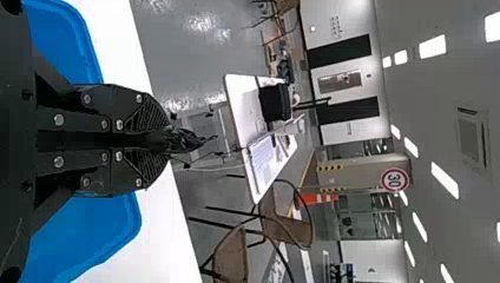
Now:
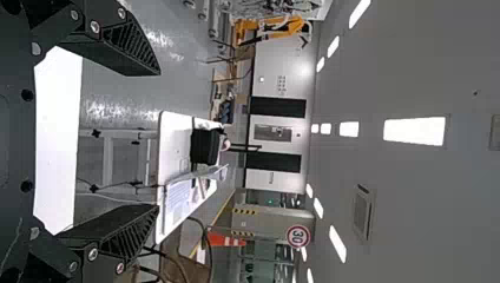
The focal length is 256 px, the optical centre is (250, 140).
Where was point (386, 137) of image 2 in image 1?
[489, 38]
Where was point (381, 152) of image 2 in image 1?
[483, 59]
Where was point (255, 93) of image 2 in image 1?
[309, 46]
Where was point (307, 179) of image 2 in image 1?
[389, 120]
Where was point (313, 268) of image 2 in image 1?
[418, 210]
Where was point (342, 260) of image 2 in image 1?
[455, 196]
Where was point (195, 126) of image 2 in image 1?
[260, 85]
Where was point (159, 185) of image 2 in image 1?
[242, 148]
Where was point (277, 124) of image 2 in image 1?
[342, 70]
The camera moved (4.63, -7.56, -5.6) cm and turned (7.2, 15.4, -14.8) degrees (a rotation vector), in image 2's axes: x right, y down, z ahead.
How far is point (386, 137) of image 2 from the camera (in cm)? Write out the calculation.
Match in image 1: (489, 38)
Lens distortion: small
Corrected for the turn = (489, 38) rotated by (-7.2, -15.4, 14.8) degrees = (391, 131)
Shift in y = 131 − 137 = -6 px, too small to triangulate
Estimated depth ≈ 341.4 cm
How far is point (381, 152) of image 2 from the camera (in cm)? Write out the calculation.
Match in image 1: (483, 59)
Lens distortion: small
Corrected for the turn = (483, 59) rotated by (-7.2, -15.4, 14.8) degrees = (384, 146)
Shift in y = 146 − 152 = -6 px, too small to triangulate
Estimated depth ≈ 351.4 cm
